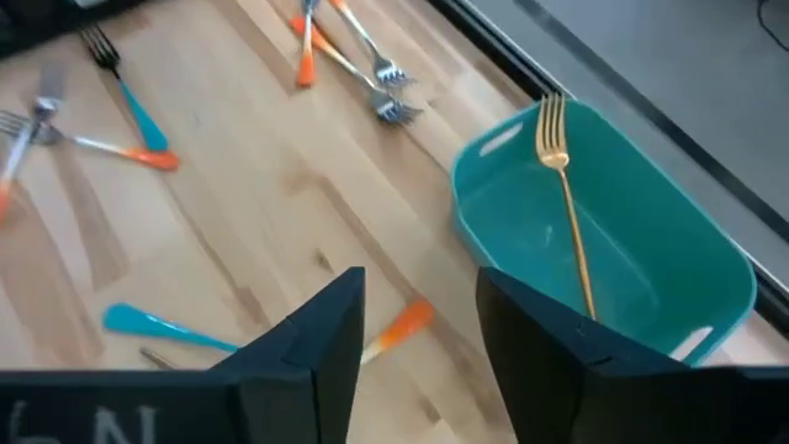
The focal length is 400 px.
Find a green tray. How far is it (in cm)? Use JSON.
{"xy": [690, 234], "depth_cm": 30.4}
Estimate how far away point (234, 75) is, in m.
0.416
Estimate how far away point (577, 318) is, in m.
0.077
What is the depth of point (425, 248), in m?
0.354
